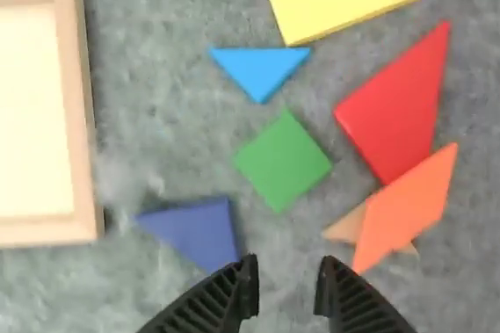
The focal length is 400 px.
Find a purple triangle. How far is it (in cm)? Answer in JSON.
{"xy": [198, 228], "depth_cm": 19.6}
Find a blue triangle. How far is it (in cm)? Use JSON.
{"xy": [260, 67], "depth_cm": 18.5}
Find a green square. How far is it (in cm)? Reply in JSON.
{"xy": [281, 159], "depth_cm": 18.9}
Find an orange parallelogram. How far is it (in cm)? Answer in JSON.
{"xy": [404, 206], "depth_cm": 18.6}
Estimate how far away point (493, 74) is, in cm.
19.2
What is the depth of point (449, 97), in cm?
19.3
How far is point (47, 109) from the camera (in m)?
0.192
